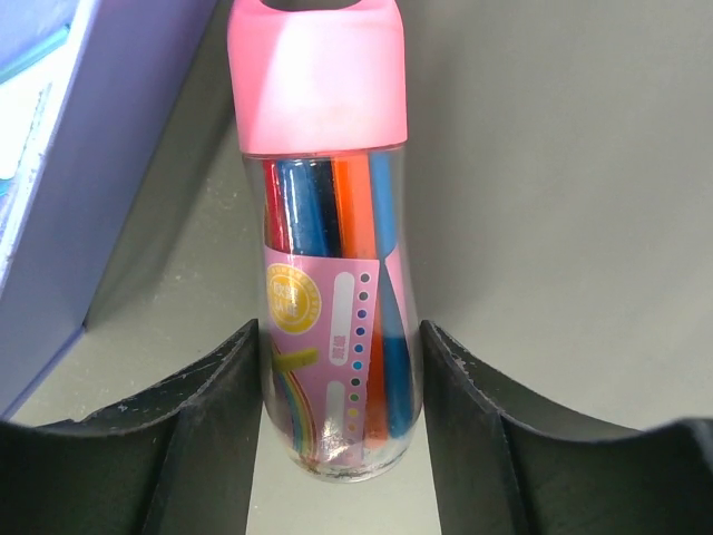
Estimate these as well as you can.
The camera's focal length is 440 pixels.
How far is the pink-capped bottle located at (323, 223) from me, looking through this camera?
(a) 10.6 cm
(b) 15.7 cm
-> a
What is the true 3D distance from the purple-blue bin located at (55, 190) to the pink-capped bottle located at (323, 223)?
(a) 2.9 cm
(b) 5.4 cm
-> b
Between the surface at (286, 389) and the surface at (22, 101), what's the distance?
(a) 10.2 cm
(b) 17.7 cm
(c) 31.0 cm
(d) 5.8 cm
-> a
Please report the distance between the lens and the purple-blue bin located at (55, 190).
(a) 4.0 cm
(b) 7.4 cm
-> b
how far away is the surface at (245, 103) from the surface at (428, 225)
(a) 11.2 cm
(b) 17.9 cm
(c) 7.1 cm
-> c
